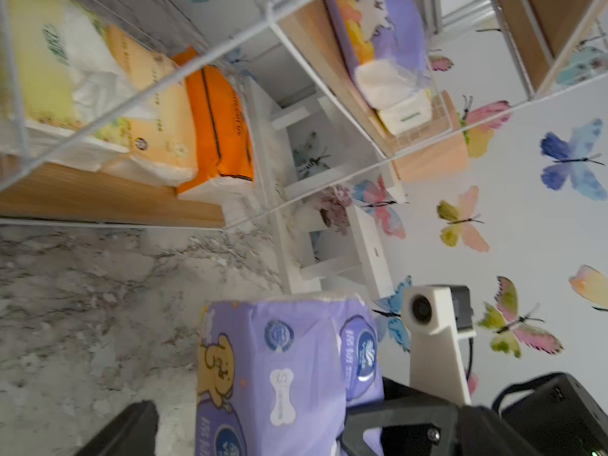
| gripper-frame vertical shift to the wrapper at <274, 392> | down: 0.04 meters |
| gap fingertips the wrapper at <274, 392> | 0.06 meters |
